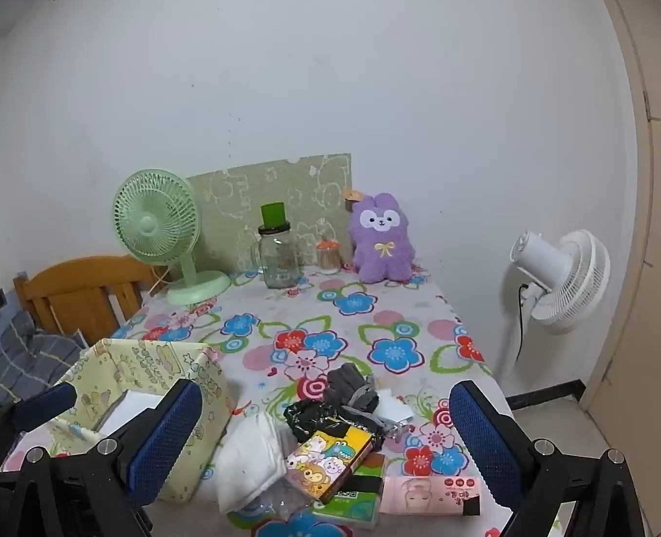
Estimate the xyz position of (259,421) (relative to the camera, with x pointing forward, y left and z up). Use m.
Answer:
(0.235, 0.063, -0.135)

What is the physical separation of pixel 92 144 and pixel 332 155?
0.757 m

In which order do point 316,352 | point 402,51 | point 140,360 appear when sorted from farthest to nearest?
point 402,51 > point 316,352 > point 140,360

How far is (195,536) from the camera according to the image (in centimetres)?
16.2

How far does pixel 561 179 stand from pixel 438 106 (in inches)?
17.41

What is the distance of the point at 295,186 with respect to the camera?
72.5 cm

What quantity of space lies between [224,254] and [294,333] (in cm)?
41.0

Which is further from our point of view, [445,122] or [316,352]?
[445,122]

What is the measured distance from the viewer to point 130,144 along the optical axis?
0.668 m

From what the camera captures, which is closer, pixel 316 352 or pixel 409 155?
pixel 316 352

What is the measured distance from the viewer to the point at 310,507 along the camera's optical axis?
0.604ft

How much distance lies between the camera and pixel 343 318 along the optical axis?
0.514m

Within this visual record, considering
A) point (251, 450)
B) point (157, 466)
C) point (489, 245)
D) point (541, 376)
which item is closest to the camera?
point (157, 466)

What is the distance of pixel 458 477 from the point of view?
7.98 inches

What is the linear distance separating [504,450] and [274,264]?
2.005 feet

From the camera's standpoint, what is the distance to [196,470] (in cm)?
22.0

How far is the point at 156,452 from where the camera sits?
6.4 centimetres

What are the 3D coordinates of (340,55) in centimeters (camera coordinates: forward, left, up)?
(60.0, -2.8, 53.0)

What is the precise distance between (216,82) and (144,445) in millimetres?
810

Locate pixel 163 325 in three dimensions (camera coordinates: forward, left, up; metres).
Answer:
(0.545, 0.349, -0.113)

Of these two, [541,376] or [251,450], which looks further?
[541,376]

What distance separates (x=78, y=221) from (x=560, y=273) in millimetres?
1433

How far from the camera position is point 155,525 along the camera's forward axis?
164 mm
